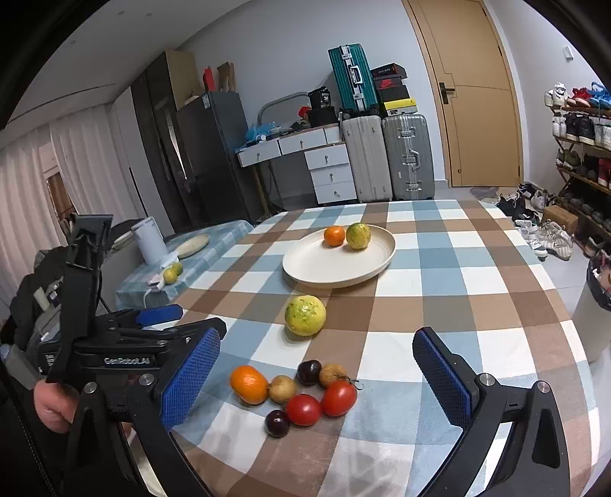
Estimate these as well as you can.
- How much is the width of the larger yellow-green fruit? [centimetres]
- 4.9 centimetres
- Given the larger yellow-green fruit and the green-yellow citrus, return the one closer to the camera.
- the larger yellow-green fruit
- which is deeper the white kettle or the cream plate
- the white kettle
